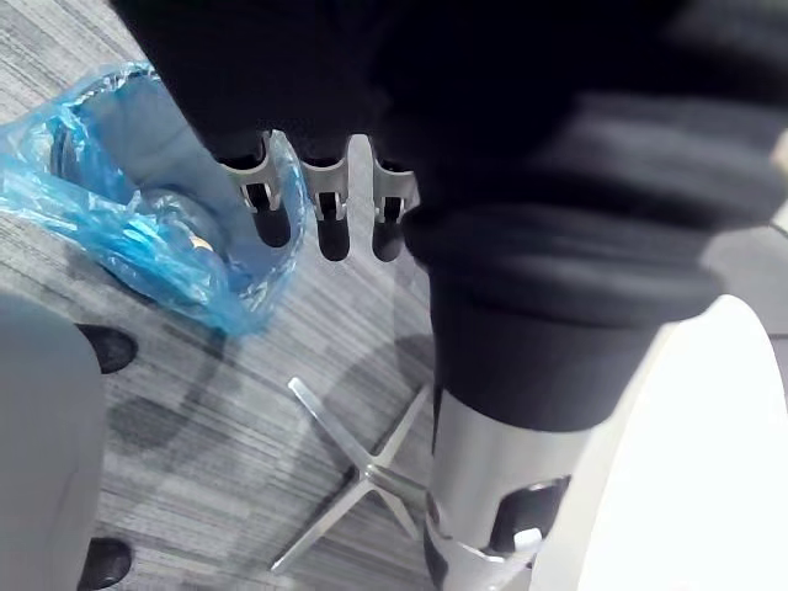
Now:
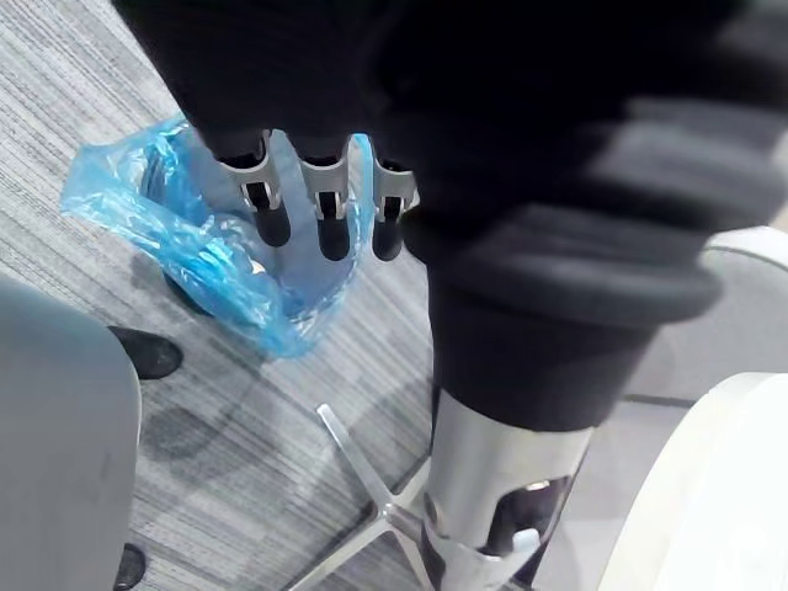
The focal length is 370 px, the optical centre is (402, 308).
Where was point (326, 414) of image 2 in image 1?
[298, 387]
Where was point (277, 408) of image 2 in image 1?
[246, 387]
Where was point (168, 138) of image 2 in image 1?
[72, 109]
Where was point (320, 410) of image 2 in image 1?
[291, 384]
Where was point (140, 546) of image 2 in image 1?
[123, 539]
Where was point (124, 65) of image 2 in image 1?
[24, 35]
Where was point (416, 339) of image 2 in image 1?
[381, 302]
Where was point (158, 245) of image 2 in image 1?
[75, 227]
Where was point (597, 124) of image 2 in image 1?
on the gripper
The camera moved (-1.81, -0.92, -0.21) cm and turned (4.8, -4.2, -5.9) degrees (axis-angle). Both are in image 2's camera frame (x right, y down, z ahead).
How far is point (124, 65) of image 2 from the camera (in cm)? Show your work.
Same point in image 1: (24, 35)
Lens distortion: too large to triangulate
Depth: about 50.6 cm
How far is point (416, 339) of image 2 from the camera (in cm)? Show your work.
Same point in image 1: (381, 302)
Lens distortion: small
Corrected for the turn = (381, 302) rotated by (-4.8, 4.2, 5.9) degrees = (407, 332)
Disparity in x = 407 - 416 = -9 px, too small to triangulate
Depth: about 76.7 cm
